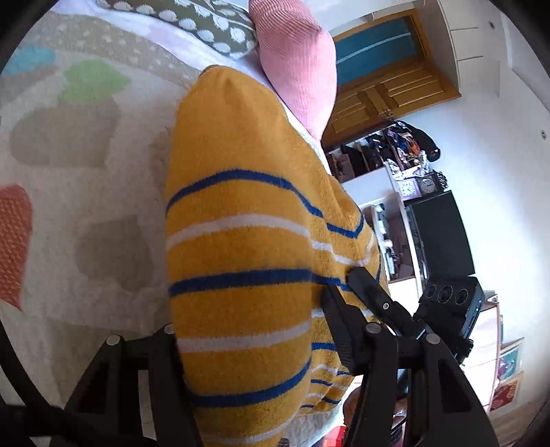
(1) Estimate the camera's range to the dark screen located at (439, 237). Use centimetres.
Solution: ~130.0 centimetres
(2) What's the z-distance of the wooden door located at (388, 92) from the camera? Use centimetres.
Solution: ~195.3 centimetres
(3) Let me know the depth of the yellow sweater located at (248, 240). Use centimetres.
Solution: ~8.0 centimetres
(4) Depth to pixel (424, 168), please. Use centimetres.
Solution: ~150.8 centimetres
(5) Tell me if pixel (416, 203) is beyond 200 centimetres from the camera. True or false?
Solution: false
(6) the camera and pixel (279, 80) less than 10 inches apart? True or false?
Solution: false
